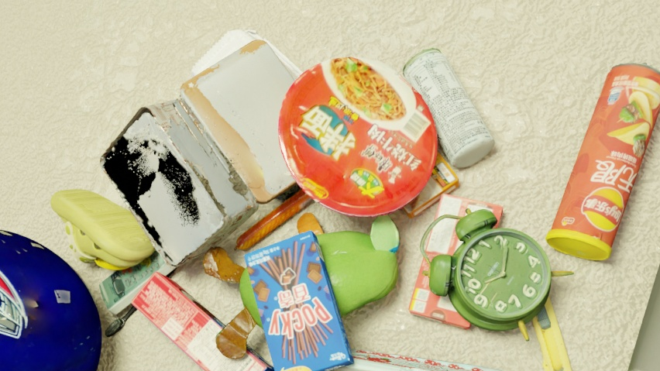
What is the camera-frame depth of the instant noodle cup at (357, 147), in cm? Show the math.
Edges: (278, 133), (437, 133)
True span across the line of sight ≈ 18.9 cm
Span in the image = 437 − 278 = 159 px
Focal length ≈ 710 px
Depth = focal length × true span ÷ span in the image = 710 × 18.9 ÷ 159 = 84.4 cm
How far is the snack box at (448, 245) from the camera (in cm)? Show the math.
Edges: (475, 200), (439, 322)
True span across the line of sight ≈ 15.2 cm
Span in the image = √((475 − 439)² + (322 − 200)²) = 127 px
Depth = focal length × true span ÷ span in the image = 710 × 15.2 ÷ 127 = 85.0 cm
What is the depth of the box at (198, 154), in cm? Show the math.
Edges: (118, 191), (294, 78)
True span across the line of sight ≈ 26.0 cm
Span in the image = √((294 − 118)² + (191 − 78)²) = 209 px
Depth = focal length × true span ÷ span in the image = 710 × 26.0 ÷ 209 = 88.3 cm
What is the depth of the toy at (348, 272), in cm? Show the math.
Edges: (217, 336), (398, 262)
True span across the line of sight ≈ 23.7 cm
Span in the image = √((398 − 217)² + (336 − 262)²) = 196 px
Depth = focal length × true span ÷ span in the image = 710 × 23.7 ÷ 196 = 85.9 cm
